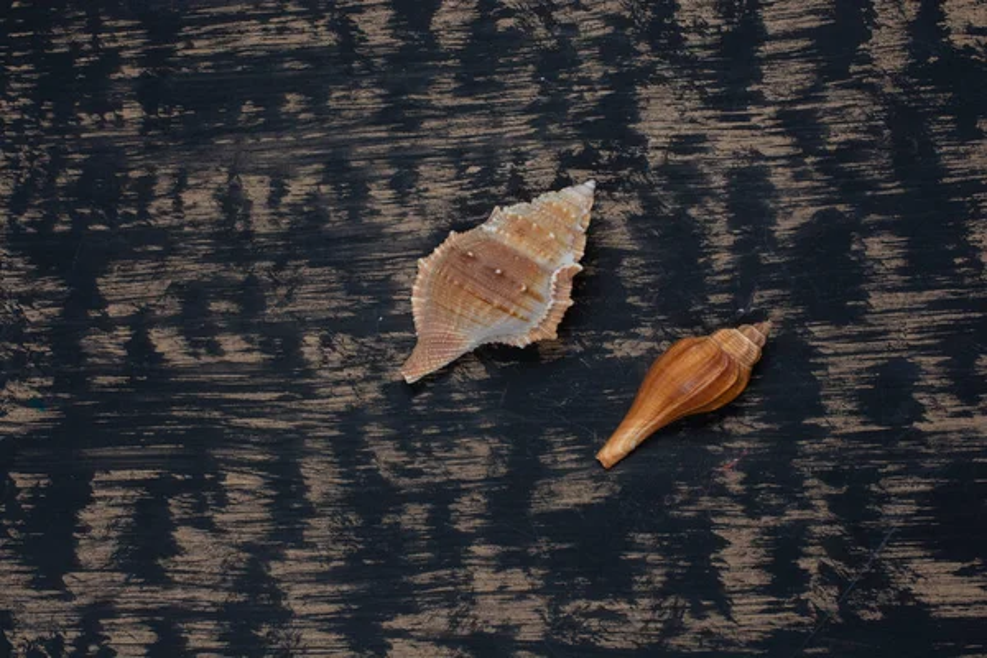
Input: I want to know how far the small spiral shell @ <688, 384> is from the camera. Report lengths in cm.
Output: 43.4 cm.
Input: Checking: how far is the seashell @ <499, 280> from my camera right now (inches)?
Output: 17.4 in.
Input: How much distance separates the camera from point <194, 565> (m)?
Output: 0.455 m.
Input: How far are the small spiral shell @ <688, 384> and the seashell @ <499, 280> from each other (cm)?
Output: 5.3 cm.
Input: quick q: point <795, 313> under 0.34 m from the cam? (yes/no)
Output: No.
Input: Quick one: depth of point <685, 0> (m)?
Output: 0.448 m.
